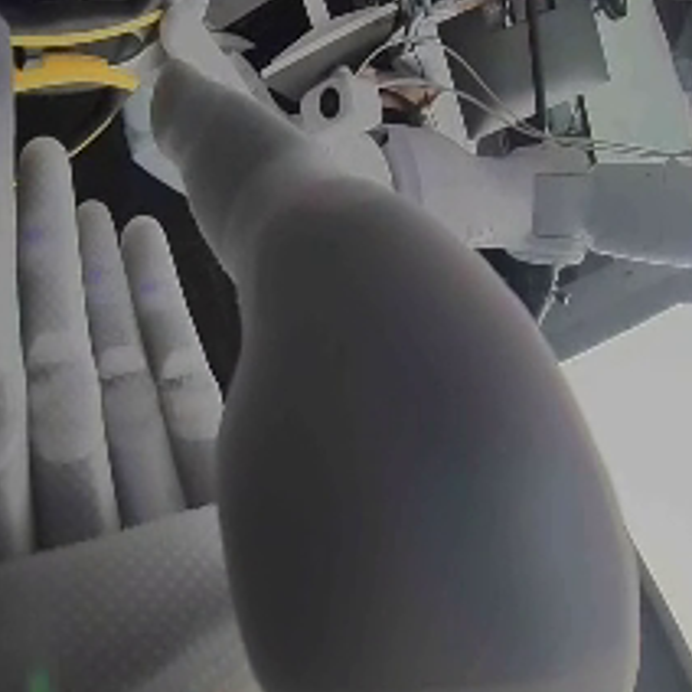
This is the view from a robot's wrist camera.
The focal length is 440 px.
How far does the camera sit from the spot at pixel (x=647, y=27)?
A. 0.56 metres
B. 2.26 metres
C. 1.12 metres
B
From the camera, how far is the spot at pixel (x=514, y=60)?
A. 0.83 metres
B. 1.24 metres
B
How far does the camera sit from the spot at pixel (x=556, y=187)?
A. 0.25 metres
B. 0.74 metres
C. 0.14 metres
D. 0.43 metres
D
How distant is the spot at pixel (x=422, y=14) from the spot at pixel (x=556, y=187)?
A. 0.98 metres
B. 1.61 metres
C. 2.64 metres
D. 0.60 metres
A
